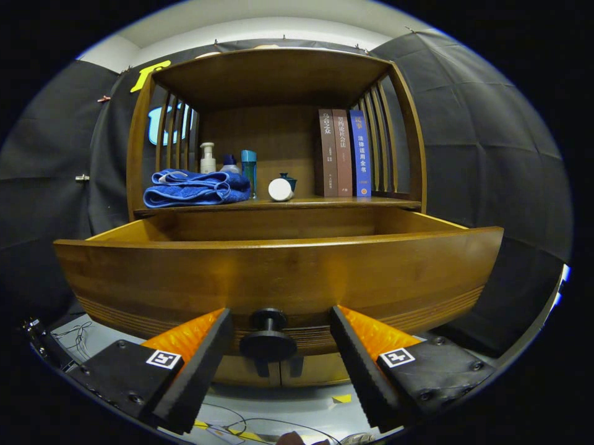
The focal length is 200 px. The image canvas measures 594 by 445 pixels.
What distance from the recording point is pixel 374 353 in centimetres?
7.6

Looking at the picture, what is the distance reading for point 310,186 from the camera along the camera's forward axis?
622mm

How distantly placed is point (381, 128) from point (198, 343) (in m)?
0.548

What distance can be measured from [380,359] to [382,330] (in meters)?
0.035

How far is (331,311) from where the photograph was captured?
142 millimetres

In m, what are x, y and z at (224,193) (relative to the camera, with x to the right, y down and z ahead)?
(-0.114, -0.054, 0.303)

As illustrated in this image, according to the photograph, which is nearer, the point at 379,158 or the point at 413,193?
the point at 413,193

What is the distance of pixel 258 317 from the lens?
0.434 feet

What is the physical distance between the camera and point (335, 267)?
13.4 centimetres

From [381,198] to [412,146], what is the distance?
13.6 cm

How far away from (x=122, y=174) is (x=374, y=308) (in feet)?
4.204

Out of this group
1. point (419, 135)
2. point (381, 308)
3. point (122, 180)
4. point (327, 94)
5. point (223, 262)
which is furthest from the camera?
point (122, 180)

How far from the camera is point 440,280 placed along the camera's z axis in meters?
0.149

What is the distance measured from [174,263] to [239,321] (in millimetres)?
71

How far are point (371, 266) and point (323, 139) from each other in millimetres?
413

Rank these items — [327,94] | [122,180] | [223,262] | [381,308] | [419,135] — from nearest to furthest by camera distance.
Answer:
[223,262] → [381,308] → [419,135] → [327,94] → [122,180]

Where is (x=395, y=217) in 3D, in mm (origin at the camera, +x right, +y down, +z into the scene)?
(185, -13, 349)

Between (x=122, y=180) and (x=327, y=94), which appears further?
(x=122, y=180)

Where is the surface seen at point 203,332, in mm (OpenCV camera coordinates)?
(-57, 78, 97)

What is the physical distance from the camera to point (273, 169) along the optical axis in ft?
1.990

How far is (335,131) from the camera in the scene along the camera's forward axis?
448 millimetres

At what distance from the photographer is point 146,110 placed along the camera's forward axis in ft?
0.853

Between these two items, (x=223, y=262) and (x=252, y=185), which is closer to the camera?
(x=223, y=262)
